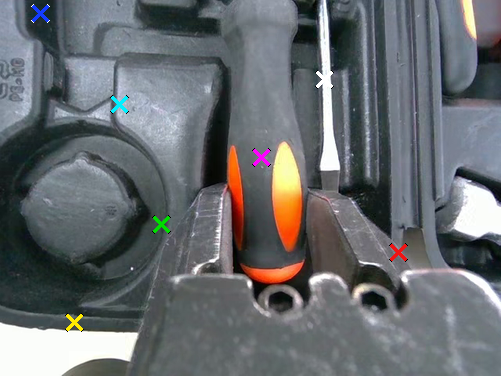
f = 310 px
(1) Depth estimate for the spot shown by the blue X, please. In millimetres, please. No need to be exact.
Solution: ~102 millimetres
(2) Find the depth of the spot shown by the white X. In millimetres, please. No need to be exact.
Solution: ~112 millimetres
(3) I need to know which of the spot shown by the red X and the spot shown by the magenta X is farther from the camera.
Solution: The spot shown by the magenta X
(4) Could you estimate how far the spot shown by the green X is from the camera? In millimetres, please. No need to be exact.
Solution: ~101 millimetres
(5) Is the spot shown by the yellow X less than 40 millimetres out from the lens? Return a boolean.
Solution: False
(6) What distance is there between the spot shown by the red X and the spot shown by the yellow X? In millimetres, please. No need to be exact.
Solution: ~87 millimetres
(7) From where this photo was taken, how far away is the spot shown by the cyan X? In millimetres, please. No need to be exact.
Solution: ~97 millimetres
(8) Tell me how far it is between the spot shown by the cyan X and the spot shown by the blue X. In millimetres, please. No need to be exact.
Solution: ~43 millimetres
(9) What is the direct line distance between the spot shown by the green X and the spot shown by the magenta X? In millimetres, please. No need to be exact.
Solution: ~40 millimetres
